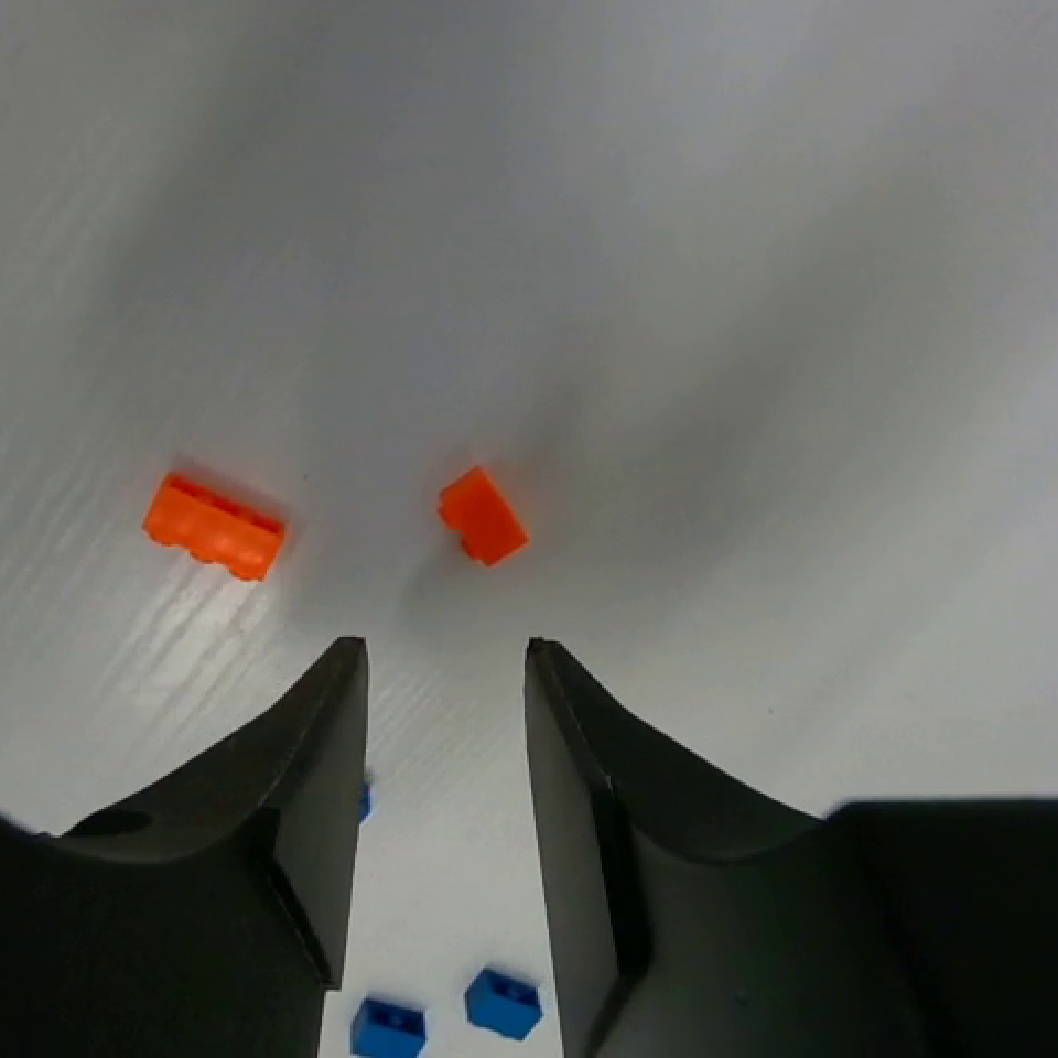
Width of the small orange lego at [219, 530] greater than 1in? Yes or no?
No.

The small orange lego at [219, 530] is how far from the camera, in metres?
0.159

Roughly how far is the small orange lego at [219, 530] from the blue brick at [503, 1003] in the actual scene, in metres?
0.133

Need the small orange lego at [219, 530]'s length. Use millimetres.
24

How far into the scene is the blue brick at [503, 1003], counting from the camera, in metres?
0.205

